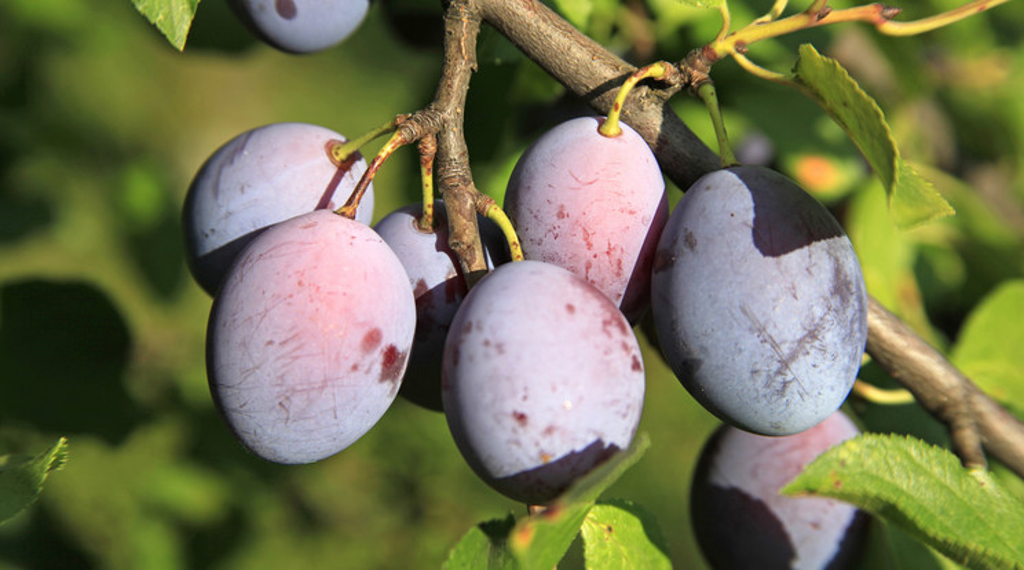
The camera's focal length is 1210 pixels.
Question: Does the width of the ripe purple plum @ [759, 302] exceed 0.06m? Yes or no?
Answer: No

Question: Could you tell me how long the plum stem @ [427, 179] is in the real world in meters? Digits only.
Answer: 0.017

Question: What does the plum stem @ [427, 179] measure across in meters? Digits only.
Answer: 0.002

Question: How far is the ripe purple plum @ [759, 302] from where the picture was taken in meters? Digits only.
Answer: 0.206

Question: Depth reading at the plum stem @ [427, 179] in meters? Digits only.
Answer: 0.221

